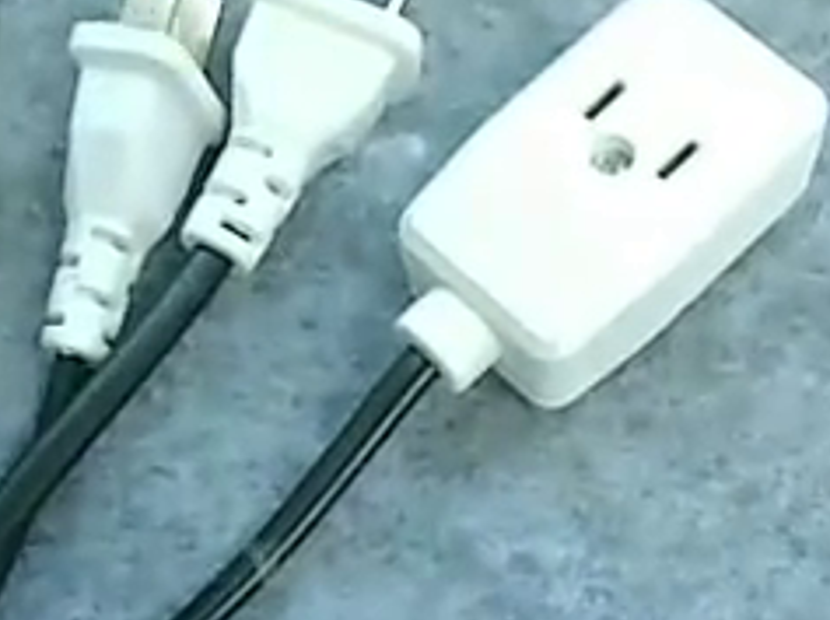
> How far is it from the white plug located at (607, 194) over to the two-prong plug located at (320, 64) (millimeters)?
43mm.
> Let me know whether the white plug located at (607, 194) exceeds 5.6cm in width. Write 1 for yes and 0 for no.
0
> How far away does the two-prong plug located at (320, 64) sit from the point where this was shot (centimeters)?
19.7cm.
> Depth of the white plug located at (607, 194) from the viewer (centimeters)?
18.0cm.
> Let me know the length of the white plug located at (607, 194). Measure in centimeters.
5.5cm.
